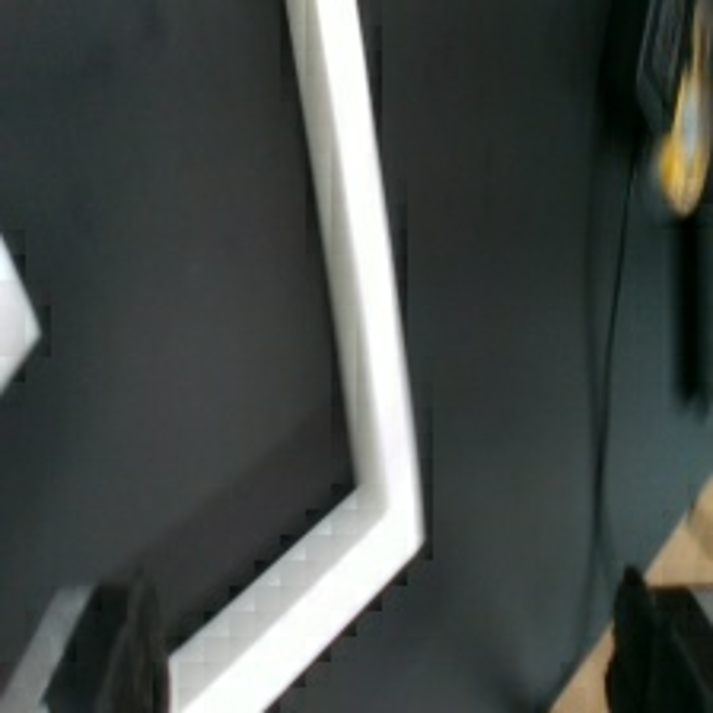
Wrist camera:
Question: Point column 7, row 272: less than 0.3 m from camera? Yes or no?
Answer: yes

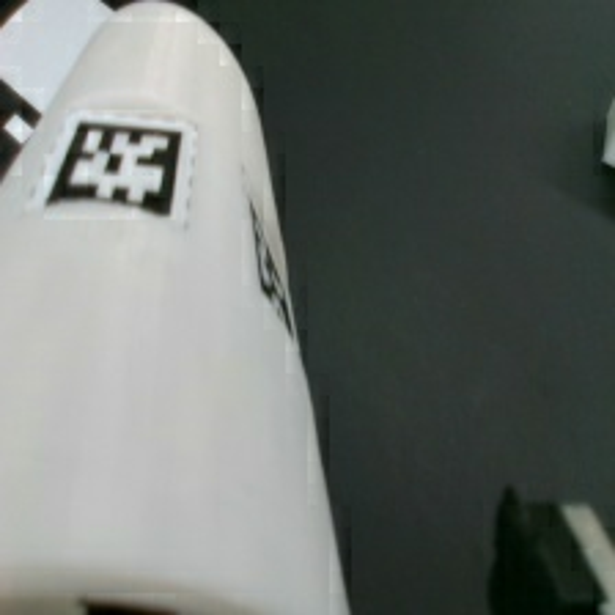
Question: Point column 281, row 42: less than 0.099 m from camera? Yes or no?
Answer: no

